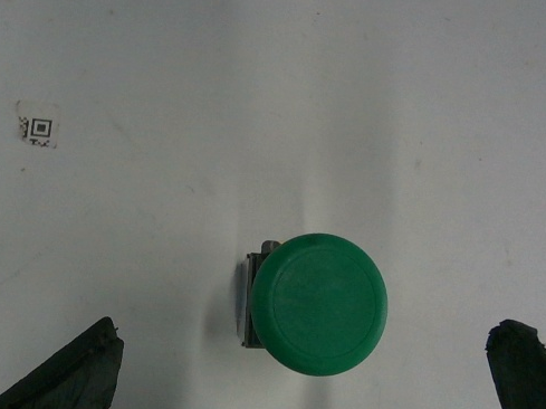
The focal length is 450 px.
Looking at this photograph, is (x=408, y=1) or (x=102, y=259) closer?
(x=102, y=259)

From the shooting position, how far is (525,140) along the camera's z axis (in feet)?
0.746

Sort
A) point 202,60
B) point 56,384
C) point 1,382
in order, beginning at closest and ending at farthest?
1. point 56,384
2. point 1,382
3. point 202,60

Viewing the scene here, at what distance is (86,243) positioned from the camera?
0.179 m

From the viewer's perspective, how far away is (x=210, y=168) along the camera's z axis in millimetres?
194

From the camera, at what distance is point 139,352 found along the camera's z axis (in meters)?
0.173

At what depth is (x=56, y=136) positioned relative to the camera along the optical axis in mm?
187

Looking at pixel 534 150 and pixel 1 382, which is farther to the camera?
pixel 534 150

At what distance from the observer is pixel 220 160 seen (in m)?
0.195

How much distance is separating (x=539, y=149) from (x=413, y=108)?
70 millimetres

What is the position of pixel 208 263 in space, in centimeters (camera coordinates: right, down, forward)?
(-2.7, 2.5, 18.5)

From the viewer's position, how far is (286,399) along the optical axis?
18.1 centimetres

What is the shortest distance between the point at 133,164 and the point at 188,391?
9.7 cm

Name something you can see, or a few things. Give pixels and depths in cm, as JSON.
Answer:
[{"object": "small printed square marker", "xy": [39, 127], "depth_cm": 18.7}, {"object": "green button", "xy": [319, 305], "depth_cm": 11.5}]

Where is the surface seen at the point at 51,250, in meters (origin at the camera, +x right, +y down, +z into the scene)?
(-0.089, 0.019, 0.176)

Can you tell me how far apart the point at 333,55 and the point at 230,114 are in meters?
0.059

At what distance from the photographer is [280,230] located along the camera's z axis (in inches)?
7.57

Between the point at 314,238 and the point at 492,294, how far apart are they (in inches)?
5.19
